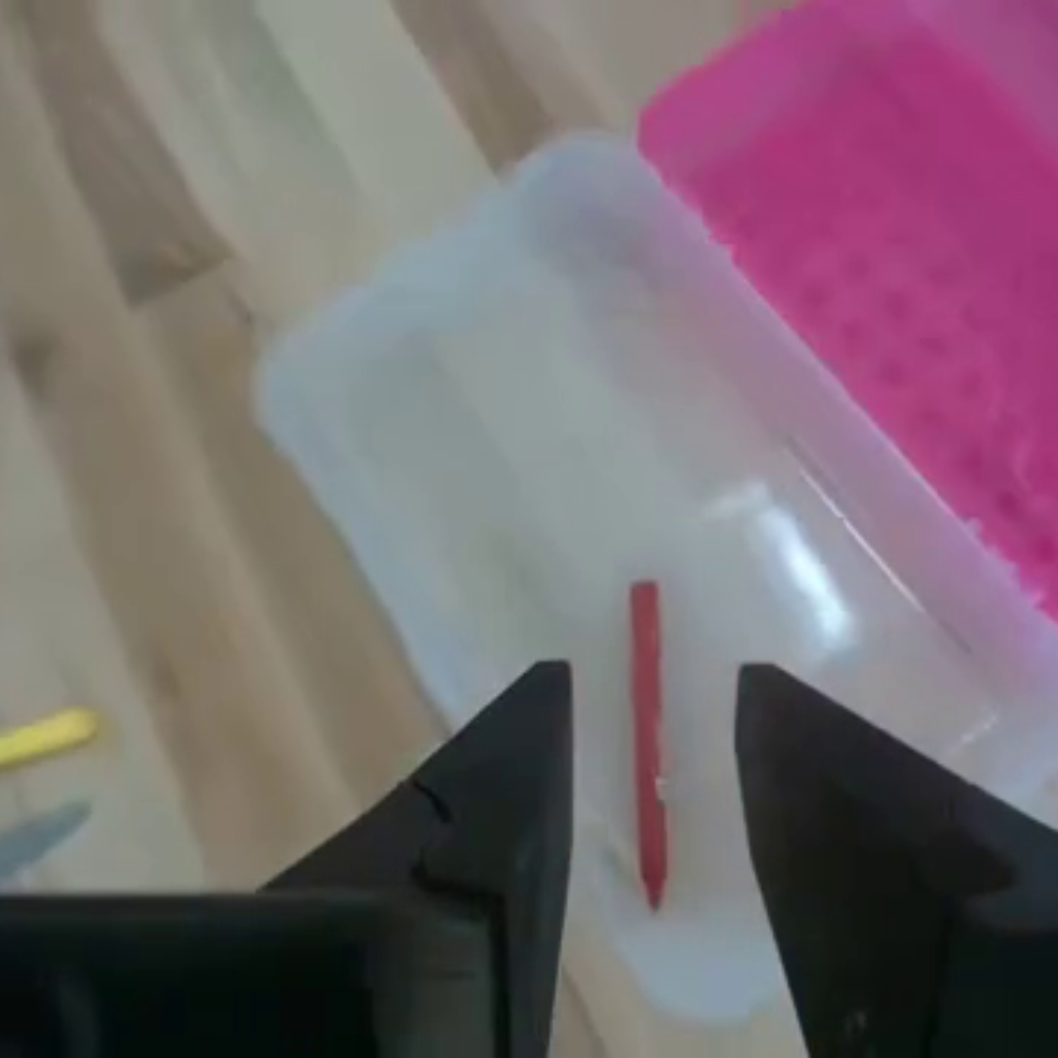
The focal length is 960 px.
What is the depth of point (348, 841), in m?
0.07
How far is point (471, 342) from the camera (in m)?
0.31
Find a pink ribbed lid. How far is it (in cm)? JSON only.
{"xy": [1033, 383], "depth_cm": 28.6}
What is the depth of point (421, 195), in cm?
32.8
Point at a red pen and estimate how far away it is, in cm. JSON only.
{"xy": [645, 733], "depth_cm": 27.0}
